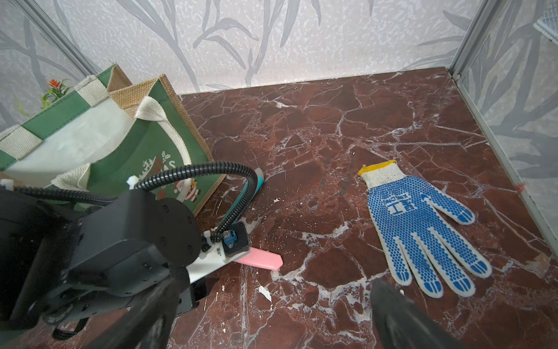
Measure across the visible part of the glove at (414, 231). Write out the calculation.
True size ≈ 15.0 cm
Edge pixels: (381, 242), (472, 212)
Size in the image = √((472 - 381)² + (242 - 212)²) = 96 px
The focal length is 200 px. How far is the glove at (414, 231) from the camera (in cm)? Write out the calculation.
Distance from the camera = focal length × true size / size in the image = 200 × 15.0 / 96 = 31.2 cm
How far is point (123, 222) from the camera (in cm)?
13.5
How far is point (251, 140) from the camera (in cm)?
52.0
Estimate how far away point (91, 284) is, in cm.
14.1
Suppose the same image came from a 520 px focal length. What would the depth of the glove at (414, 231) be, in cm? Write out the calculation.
Distance from the camera = focal length × true size / size in the image = 520 × 15.0 / 96 = 81.2 cm
